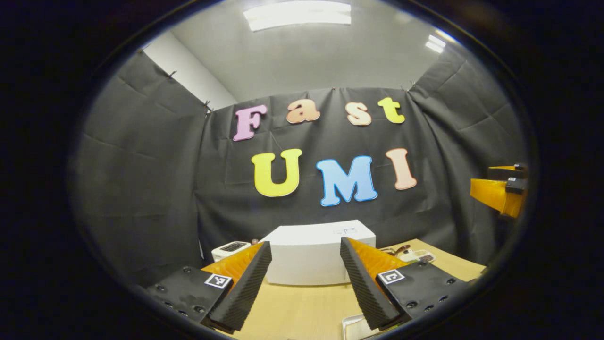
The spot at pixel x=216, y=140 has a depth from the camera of 110.4 cm.
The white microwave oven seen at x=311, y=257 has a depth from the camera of 46.3 cm.
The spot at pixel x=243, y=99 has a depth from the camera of 258.8 cm.
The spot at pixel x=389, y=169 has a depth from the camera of 87.4 cm.
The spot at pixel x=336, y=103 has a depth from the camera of 106.2 cm.
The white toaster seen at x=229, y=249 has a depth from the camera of 60.2 cm.
